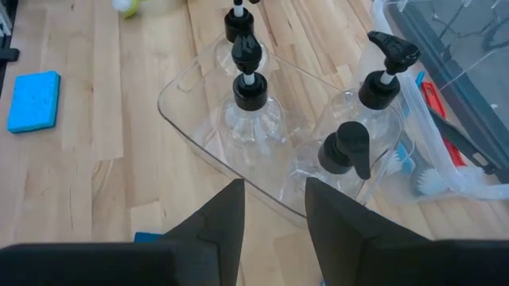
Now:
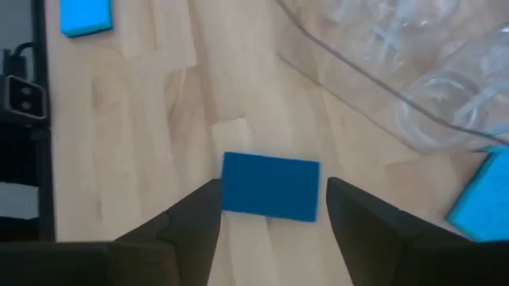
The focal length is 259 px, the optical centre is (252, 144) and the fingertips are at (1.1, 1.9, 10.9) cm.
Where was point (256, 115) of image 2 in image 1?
[168, 199]
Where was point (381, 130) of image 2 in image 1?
[269, 209]
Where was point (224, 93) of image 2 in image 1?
[144, 180]
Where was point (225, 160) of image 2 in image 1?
[135, 239]
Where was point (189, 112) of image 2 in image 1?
[112, 196]
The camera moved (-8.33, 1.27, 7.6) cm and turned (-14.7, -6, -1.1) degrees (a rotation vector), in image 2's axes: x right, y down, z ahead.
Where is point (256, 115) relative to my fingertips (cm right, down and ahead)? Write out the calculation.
Same point in image 1: (168, 199)
Lens distortion: small
Without the rotation = (168, 199) rotated by (14.7, 6, 1.1) degrees = (198, 130)
Shift in x = 198 - 256 = -58 px
Pixels from centre = 198 - 252 = -54 px
Depth = (focal length × move right - pixels from centre × move ahead) / shift = (259 × (-8.33) - (-54) × 7.6) / (-58) = (-2157.47 - (-410.4)) / (-58) = -1747.07 / (-58) = 30.1 cm
Right of the camera = (x - centre x) × depth / focal length = (256 - 252) × 30.1 / 259 = 0.5 cm
Down from the camera = (y - centre y) × depth / focal length = (115 - 144) × 30.1 / 259 = -3.4 cm
Offset = (right, down, depth) - fingertips = (0.5, -3.4, 30.1) - (1.1, 1.9, 10.9) = (-0.6, -5.3, 19.2) cm
Between the fingers? no
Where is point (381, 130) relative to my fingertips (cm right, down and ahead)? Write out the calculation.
Same point in image 1: (269, 209)
Lens distortion: small
Without the rotation = (269, 209) rotated by (14.7, 6, 1.1) degrees = (295, 142)
Shift in x = 295 - 381 = -86 px
Pixels from centre = 295 - 252 = 43 px
Depth = (focal length × move right - pixels from centre × move ahead) / shift = (259 × (-8.33) - 43 × 7.6) / (-86) = (-2157.47 - 326.8) / (-86) = -2484.27 / (-86) = 28.9 cm
Right of the camera ≈ 14.5 cm
Down from the camera ≈ -1.6 cm
Offset = (right, down, depth) - fingertips = (14.5, -1.6, 28.9) - (1.1, 1.9, 10.9) = (13.4, -3.5, 18.0) cm
Between the fingers? no
